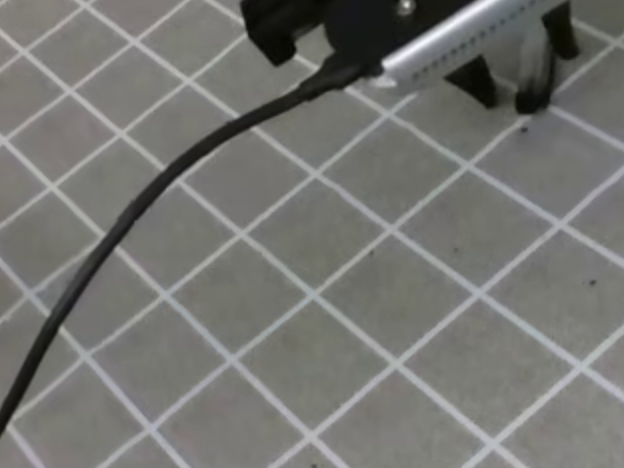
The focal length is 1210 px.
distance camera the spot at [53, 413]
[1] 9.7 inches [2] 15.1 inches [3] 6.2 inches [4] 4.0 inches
[2] 15.1 inches
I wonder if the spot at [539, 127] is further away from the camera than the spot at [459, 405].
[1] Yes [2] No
[1] Yes
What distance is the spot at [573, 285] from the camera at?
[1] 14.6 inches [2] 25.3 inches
[1] 14.6 inches
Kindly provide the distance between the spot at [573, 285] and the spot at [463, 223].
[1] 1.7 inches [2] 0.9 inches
[1] 1.7 inches
